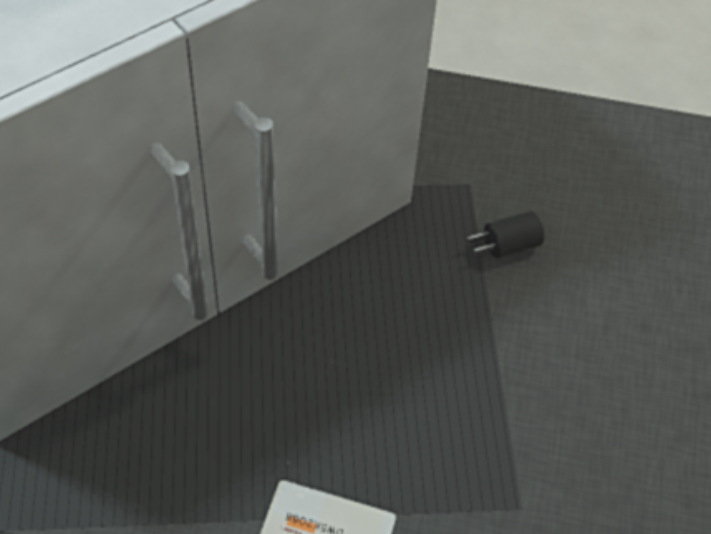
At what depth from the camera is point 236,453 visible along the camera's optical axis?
802 millimetres

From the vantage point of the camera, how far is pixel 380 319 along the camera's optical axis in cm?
87.3

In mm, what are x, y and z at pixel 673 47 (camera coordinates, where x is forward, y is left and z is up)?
(1933, -545, 376)

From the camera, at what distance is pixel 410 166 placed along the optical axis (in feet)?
2.94

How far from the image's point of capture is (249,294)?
34.47 inches

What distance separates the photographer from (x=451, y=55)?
1.90 metres

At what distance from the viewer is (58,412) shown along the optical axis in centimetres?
81.5

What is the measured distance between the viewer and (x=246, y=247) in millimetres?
825

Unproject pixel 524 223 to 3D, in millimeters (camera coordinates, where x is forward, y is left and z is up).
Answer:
(898, -135, 35)

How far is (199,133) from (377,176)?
0.689 ft

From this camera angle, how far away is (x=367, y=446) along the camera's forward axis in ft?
2.65

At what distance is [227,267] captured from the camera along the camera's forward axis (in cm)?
82.8

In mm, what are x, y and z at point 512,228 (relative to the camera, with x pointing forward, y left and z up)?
(894, -126, 31)
